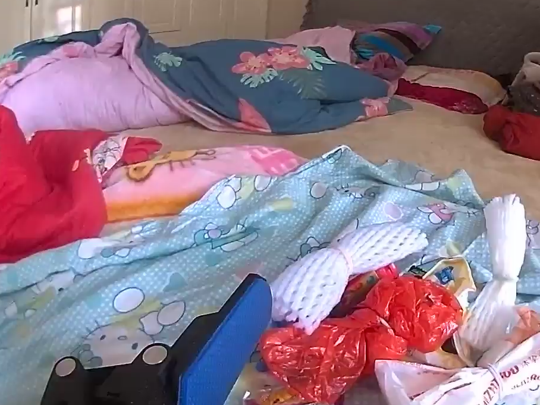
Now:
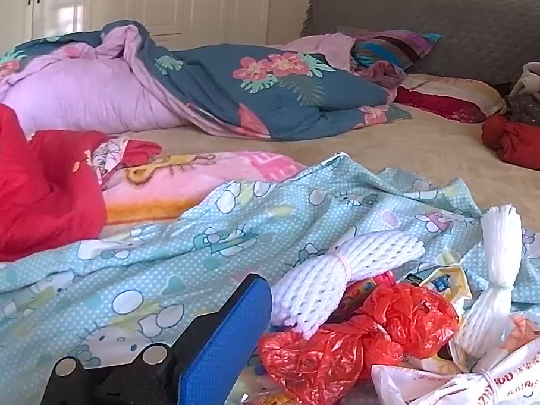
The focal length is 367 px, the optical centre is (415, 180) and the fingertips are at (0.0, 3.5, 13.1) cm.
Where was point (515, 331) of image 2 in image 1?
[521, 323]
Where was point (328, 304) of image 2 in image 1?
[330, 299]
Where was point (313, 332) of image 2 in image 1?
[315, 327]
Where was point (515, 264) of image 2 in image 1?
[520, 255]
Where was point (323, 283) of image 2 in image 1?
[324, 277]
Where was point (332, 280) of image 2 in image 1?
[334, 274]
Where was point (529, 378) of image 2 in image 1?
[535, 371]
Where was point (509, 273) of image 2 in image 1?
[513, 265]
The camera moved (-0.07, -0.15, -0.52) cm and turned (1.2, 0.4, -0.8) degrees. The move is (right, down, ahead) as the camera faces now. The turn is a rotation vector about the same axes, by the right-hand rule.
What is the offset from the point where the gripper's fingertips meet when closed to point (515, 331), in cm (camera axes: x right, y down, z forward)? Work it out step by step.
Match in image 1: (521, 323)
Lens distortion: too large to triangulate
Estimated depth ≈ 28.1 cm
Right of the camera ≈ 8.4 cm
Down from the camera ≈ 12.7 cm
Offset = (right, down, depth) − fingertips = (8.4, 12.7, 28.1) − (0.0, 3.5, 13.1) = (8.4, 9.2, 15.0) cm
Is that point where the fingertips would close? no
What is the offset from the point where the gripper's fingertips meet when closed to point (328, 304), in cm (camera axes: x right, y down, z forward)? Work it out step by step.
Match in image 1: (330, 299)
Lens distortion: small
Without the rotation = (330, 299) rotated by (-1.2, -0.4, 0.8) degrees = (325, 307)
Parallax in x = 325 − 328 = -3 px, too small to triangulate
Estimated depth ≈ 25.4 cm
Right of the camera ≈ -6.4 cm
Down from the camera ≈ 9.2 cm
Offset = (right, down, depth) − fingertips = (-6.4, 9.2, 25.4) − (0.0, 3.5, 13.1) = (-6.4, 5.7, 12.3) cm
Is that point where the fingertips would close? no
